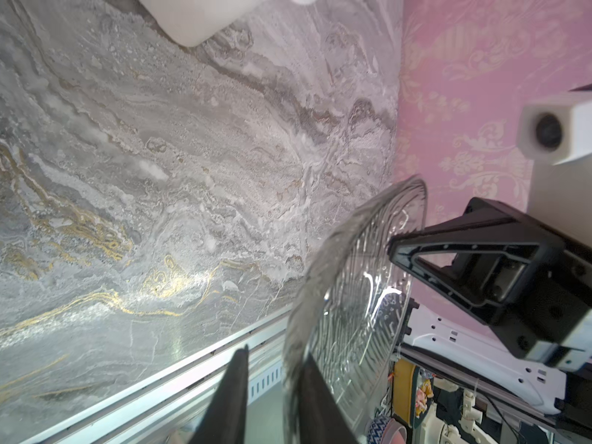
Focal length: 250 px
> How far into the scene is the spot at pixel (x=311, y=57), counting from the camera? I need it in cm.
43 cm.
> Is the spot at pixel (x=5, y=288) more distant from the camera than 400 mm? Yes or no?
No.
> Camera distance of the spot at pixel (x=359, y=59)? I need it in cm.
54 cm.
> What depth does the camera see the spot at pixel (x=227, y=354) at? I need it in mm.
370 mm.
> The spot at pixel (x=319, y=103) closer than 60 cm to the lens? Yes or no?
Yes.
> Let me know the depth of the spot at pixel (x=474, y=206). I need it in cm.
22 cm.
